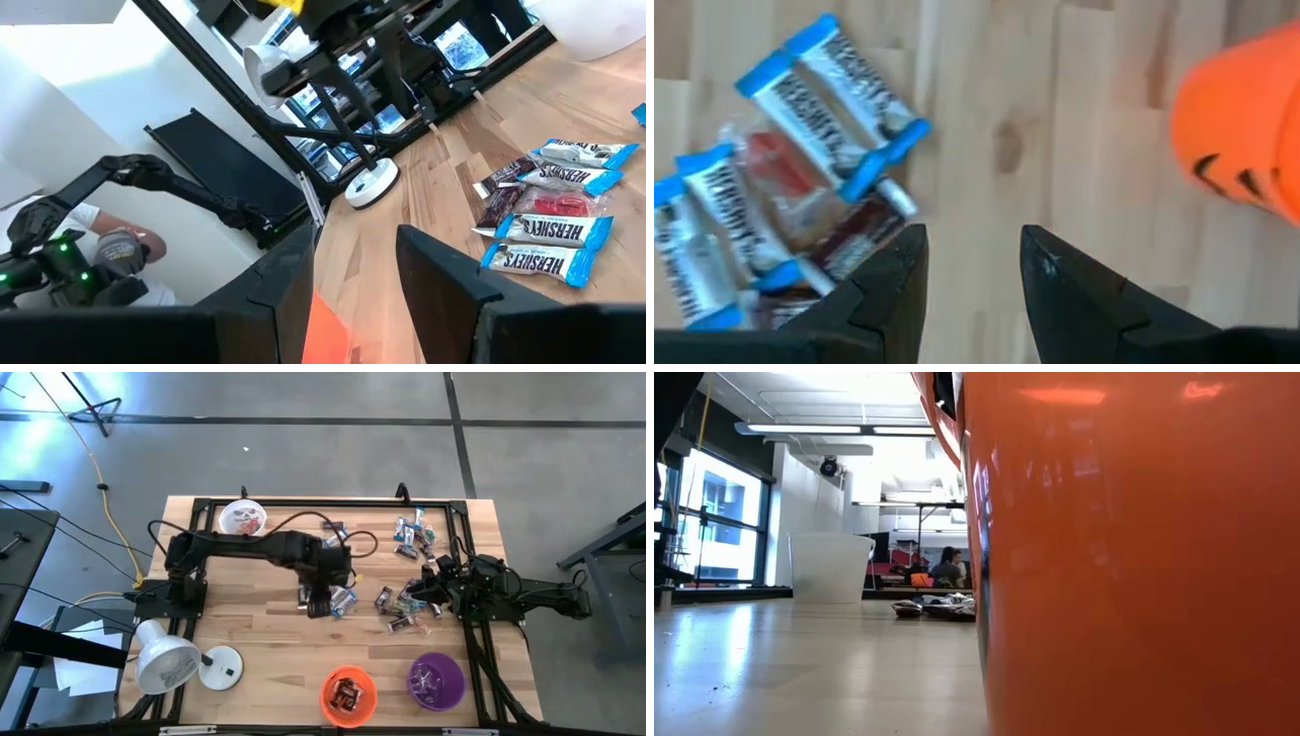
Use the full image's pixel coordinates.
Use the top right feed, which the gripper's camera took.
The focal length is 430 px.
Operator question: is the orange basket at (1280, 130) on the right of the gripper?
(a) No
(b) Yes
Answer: b
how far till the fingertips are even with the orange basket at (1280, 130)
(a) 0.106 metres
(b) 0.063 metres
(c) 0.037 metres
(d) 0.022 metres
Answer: a
